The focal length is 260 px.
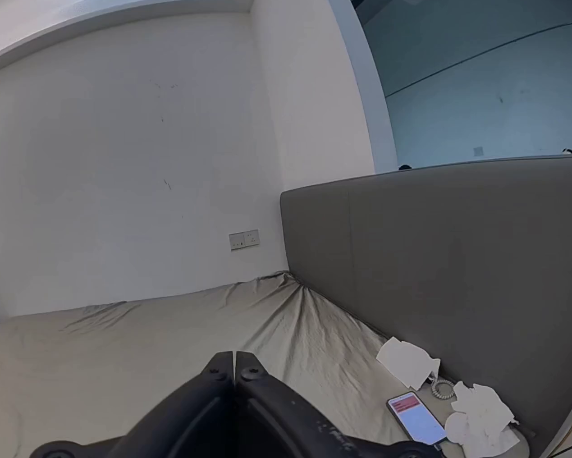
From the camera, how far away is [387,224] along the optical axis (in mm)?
667

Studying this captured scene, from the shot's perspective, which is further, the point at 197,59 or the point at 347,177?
the point at 197,59

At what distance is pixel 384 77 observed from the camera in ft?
17.430

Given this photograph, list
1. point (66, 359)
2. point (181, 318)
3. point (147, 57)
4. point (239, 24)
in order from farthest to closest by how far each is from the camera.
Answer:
point (239, 24), point (147, 57), point (181, 318), point (66, 359)

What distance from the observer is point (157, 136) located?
128.8cm

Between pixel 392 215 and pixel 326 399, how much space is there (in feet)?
1.593

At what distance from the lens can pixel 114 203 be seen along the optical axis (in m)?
1.225

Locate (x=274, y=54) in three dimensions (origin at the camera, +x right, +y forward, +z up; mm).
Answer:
(-26, 1263, 1002)

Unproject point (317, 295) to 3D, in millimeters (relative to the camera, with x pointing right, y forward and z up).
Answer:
(154, 1177, -311)

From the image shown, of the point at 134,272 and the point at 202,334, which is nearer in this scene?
the point at 202,334

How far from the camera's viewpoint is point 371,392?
0.522 metres

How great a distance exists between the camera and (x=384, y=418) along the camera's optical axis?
43.4cm

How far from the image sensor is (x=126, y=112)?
47.59 inches

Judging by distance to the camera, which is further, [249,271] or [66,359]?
[249,271]

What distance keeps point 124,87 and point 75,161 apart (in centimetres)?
54.6

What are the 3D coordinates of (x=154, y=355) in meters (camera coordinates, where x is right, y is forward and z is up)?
(-0.444, 0.734, -0.446)

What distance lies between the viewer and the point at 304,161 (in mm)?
1240

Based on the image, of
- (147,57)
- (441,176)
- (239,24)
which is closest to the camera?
(441,176)

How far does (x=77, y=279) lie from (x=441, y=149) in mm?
5857

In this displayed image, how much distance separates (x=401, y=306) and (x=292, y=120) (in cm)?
102.8

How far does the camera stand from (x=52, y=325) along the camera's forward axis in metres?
0.907

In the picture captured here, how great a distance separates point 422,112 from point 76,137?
5.845 m

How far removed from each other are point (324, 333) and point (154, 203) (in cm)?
112.3
